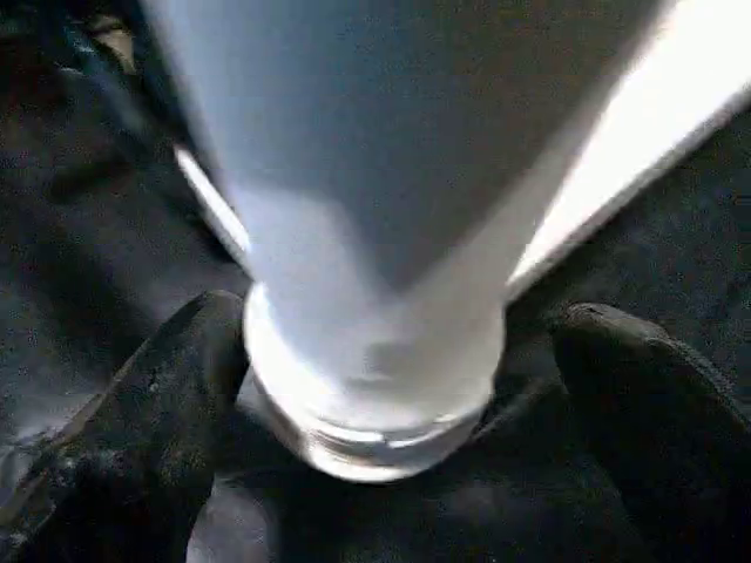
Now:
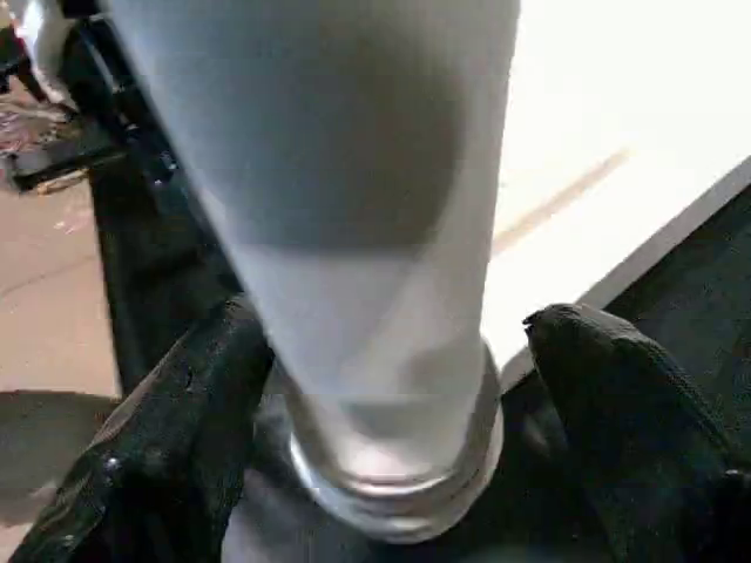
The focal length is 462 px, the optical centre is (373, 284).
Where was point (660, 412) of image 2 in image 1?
on the gripper
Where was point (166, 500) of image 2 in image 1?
on the gripper
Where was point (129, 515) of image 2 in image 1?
on the gripper
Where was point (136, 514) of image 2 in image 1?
on the gripper
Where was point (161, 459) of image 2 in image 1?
on the gripper
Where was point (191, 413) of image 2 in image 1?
on the gripper
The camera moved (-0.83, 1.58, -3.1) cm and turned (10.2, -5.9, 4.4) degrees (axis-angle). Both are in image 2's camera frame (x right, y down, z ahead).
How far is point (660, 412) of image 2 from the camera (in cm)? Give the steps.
Same point in image 1: it moves with the camera, so can't triangulate
Estimated depth ≈ 6.5 cm
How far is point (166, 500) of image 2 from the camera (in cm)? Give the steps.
Same point in image 1: it moves with the camera, so can't triangulate
Estimated depth ≈ 5.9 cm
